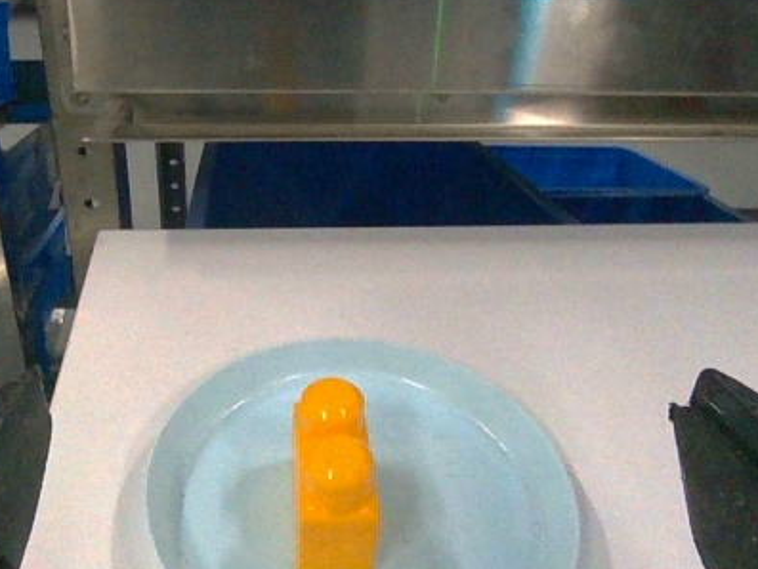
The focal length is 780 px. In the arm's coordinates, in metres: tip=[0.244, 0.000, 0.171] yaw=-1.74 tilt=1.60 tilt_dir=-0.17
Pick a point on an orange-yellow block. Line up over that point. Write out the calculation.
Orange-yellow block: at (335, 463)
Going straight down, the gripper lands: below the picture
Offset right in the picture: about 0.012 m
Offset up in the picture: about 0.134 m
Picture right, in the arm's axes = (cos(yaw), sin(yaw)) = (cos(-1.74), sin(-1.74)) = (-0.168, -0.986)
Picture up, in the arm's axes = (-sin(yaw), cos(yaw)) = (0.986, -0.168)
Move = offset right * picture right + offset up * picture up = 0.012 * (-0.168, -0.986) + 0.134 * (0.986, -0.168) = (0.130, -0.034) m
Goal = tip + move = (0.244, 0.000) + (0.130, -0.034) = (0.374, -0.034) m
Length of the move = sqrt(0.130^2 + (-0.034)^2) = 0.134 m
Lined up already (within 0.02 m)? 0.134 >= 0.02, so no
